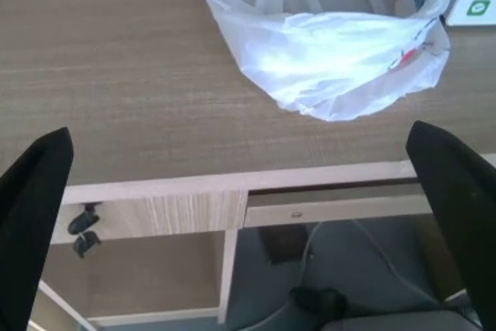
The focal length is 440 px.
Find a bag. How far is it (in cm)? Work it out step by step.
Pixel: (362, 39)
Edges: (214, 16), (439, 16)
Size in the image = 439 - 214 = 225 px
Physical size ~ 17.8 cm
Depth = focal length * physical size / size in the image = 440 * 17.8 / 225 = 34.8 cm
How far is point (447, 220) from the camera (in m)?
0.107
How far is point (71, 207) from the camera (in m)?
0.395
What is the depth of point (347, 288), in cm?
100.2
